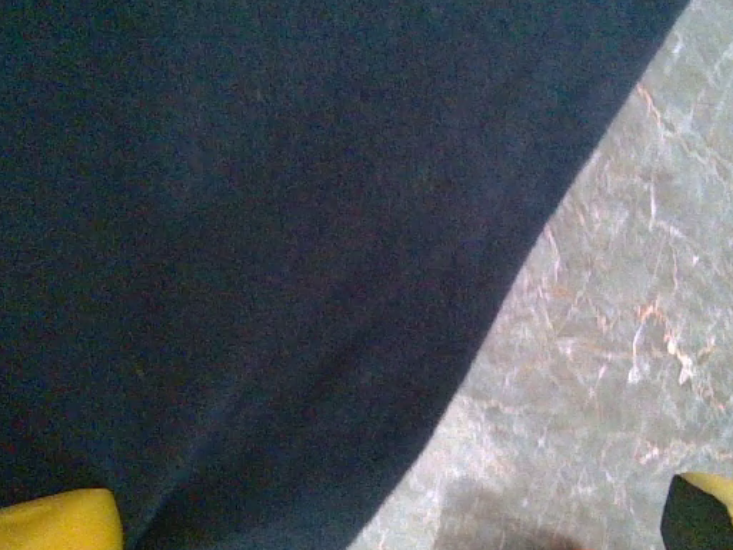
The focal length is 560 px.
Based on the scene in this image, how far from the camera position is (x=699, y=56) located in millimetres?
182

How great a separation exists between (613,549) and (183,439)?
0.509ft

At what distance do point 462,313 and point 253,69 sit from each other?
8.4cm

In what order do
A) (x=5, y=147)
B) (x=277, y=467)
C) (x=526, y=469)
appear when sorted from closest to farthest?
(x=5, y=147)
(x=277, y=467)
(x=526, y=469)

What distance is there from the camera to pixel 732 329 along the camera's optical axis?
20.3 centimetres

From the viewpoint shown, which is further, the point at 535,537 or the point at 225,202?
the point at 535,537

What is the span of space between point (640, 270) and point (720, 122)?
0.196ft

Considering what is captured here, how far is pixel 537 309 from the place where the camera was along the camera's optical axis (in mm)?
168

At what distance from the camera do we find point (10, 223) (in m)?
0.114

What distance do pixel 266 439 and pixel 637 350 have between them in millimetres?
126

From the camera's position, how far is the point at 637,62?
0.172 meters

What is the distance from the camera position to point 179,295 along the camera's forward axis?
0.420 ft

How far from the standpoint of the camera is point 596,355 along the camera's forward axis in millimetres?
179

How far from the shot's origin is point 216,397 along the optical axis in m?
0.133

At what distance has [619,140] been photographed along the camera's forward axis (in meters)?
0.173

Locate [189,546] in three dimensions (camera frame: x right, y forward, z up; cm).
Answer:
(-4.4, 13.6, -6.7)

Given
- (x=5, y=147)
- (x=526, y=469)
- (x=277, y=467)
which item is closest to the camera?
(x=5, y=147)

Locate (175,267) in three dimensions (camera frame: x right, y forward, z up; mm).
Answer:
(-43, 128, 2)

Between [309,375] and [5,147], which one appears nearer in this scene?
[5,147]

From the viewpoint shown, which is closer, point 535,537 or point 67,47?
point 67,47

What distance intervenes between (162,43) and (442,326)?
0.097 meters

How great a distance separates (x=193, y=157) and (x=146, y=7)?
0.104 feet

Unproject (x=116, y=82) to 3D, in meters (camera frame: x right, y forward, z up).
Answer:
(-0.052, 0.119, 0.040)
